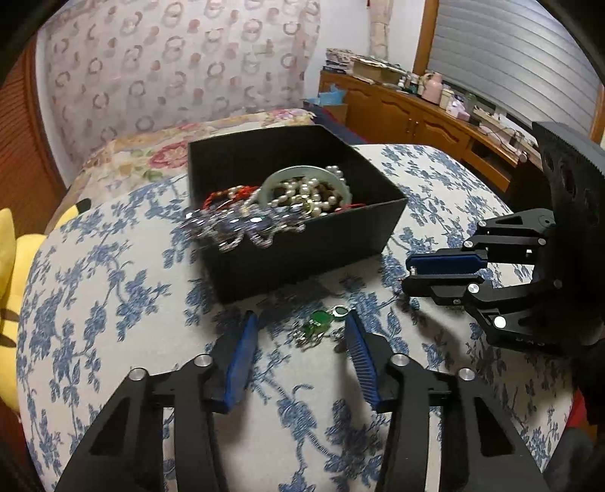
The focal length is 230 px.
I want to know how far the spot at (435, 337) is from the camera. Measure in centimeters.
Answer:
Around 13.8 centimeters
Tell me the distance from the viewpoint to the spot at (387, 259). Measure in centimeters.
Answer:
Around 17.8 centimeters
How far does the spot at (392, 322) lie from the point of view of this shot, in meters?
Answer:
Around 0.144 meters
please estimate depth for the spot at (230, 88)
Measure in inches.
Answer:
Around 58.4 inches
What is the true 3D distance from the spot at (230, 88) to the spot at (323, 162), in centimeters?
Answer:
Around 192.2 centimeters
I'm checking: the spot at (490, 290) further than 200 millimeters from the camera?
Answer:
No
